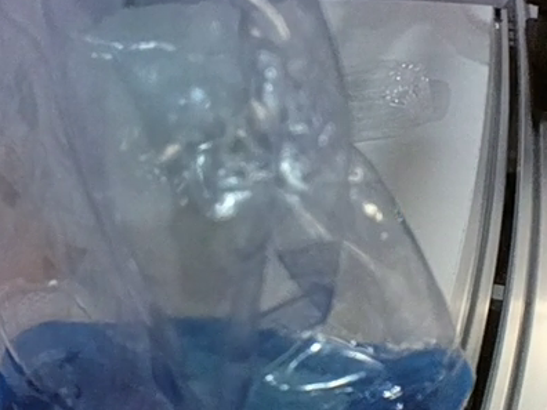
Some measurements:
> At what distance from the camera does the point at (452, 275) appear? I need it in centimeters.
About 32.0 centimeters.
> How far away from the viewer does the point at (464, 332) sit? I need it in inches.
The depth is 11.5 inches.
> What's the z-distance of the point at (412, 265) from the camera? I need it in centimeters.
33.1 centimeters.
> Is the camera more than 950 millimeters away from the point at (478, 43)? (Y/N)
N
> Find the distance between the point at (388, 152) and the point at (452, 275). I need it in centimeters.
About 13.8 centimeters, straight-line.
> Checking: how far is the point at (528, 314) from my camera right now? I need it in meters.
Its depth is about 0.286 meters.
